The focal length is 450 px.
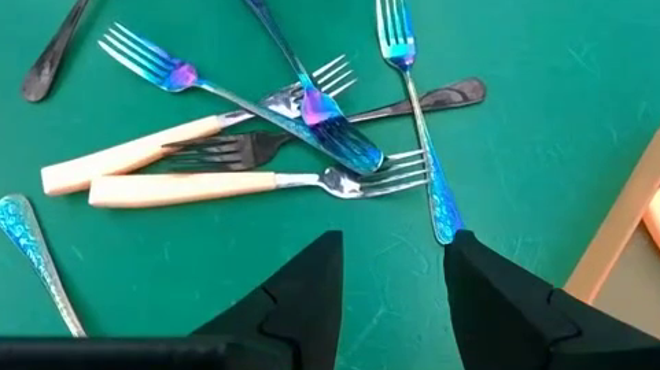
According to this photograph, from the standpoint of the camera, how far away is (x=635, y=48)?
0.976ft

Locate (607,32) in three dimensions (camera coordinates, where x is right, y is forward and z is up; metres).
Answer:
(0.198, 0.304, 0.109)

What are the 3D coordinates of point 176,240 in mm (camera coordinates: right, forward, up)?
(-91, 270, -33)

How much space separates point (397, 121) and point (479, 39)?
3.54 inches

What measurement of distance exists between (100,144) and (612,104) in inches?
13.30

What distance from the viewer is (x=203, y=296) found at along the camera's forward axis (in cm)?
25.7

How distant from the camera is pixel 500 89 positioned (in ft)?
0.959

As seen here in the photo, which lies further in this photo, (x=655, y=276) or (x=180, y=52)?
(x=180, y=52)

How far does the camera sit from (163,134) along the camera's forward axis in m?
0.283

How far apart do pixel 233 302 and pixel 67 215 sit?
0.119 m

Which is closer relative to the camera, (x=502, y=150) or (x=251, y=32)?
(x=502, y=150)

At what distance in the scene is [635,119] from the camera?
27.8cm

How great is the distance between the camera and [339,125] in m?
0.271

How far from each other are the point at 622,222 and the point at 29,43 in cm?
40.0

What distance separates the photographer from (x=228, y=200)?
0.277 meters

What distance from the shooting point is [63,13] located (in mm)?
339

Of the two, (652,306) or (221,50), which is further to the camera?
(221,50)

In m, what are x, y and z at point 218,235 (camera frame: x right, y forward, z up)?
(-0.066, 0.269, -0.030)

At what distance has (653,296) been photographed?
23.8 centimetres

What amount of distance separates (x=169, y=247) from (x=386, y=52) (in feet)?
0.621

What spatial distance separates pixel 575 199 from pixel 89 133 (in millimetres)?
313
